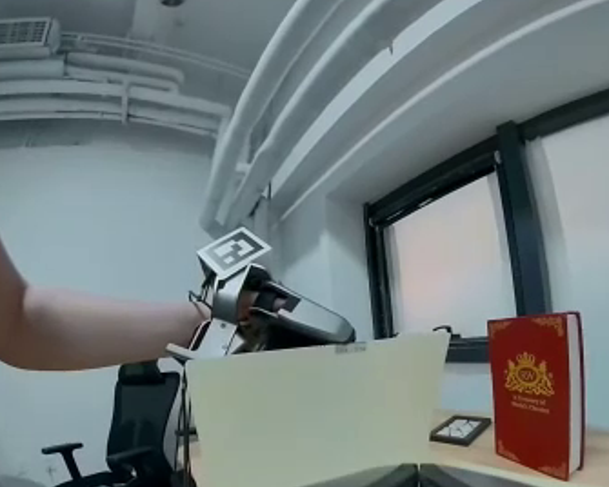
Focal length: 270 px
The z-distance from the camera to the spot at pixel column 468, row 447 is 378 mm.
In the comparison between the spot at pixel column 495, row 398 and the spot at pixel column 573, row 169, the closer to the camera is the spot at pixel column 495, row 398.
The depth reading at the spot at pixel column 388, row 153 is 1226 mm.
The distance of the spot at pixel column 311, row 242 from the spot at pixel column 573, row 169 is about 1363 mm.
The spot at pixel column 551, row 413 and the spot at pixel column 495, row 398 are 128 mm apart.
